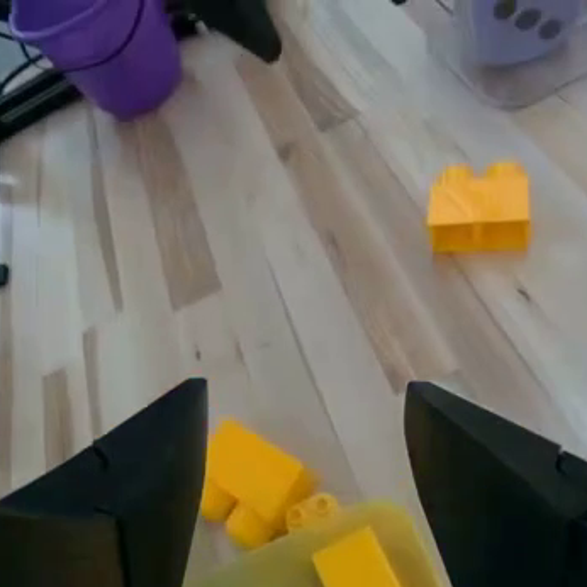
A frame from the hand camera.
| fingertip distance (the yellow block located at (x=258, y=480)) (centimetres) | 23.1 |
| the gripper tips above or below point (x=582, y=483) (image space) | above |
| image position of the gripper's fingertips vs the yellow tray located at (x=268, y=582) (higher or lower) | higher |
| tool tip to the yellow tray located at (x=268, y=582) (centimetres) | 22.8 |
